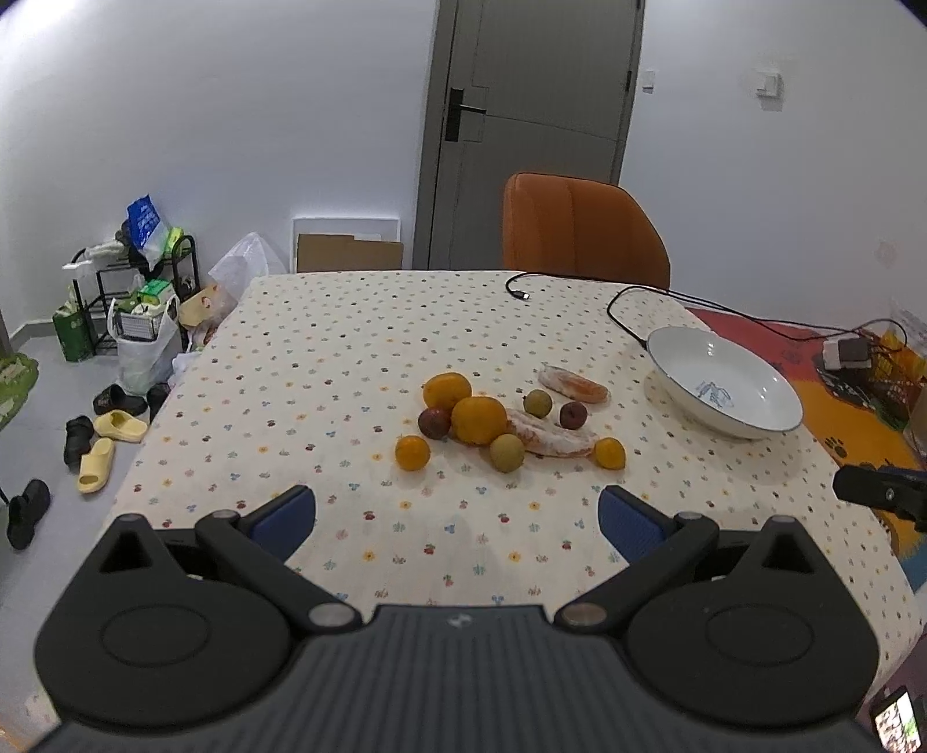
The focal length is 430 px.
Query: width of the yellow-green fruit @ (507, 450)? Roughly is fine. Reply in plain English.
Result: The yellow-green fruit @ (507, 450) has a width of 1 in.
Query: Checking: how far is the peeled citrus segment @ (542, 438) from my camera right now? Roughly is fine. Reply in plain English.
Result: From where the picture was taken, the peeled citrus segment @ (542, 438) is about 12 in away.
